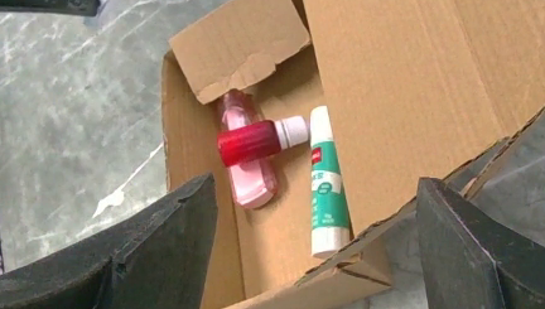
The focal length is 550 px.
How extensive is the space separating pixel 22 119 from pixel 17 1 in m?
0.22

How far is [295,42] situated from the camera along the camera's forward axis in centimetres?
31.9

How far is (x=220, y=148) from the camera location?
32.2 centimetres

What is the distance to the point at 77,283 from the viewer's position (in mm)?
82

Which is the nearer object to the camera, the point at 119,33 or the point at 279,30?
the point at 279,30

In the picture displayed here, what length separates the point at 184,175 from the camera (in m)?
0.33

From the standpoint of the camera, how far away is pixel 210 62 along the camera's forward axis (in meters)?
0.34

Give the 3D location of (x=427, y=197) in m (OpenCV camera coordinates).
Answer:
(0.036, 0.010, 0.126)

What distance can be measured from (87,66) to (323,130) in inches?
11.91

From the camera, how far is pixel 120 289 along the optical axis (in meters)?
0.09

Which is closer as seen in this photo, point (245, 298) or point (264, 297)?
point (264, 297)

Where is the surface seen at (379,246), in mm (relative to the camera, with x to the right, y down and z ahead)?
(53, 46, 271)

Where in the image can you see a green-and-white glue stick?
(326, 182)

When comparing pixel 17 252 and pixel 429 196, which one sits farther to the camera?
pixel 17 252

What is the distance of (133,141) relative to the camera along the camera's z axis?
0.44m

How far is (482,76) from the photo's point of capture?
6.85 inches

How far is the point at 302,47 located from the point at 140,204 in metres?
0.17

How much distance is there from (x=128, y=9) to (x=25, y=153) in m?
0.16
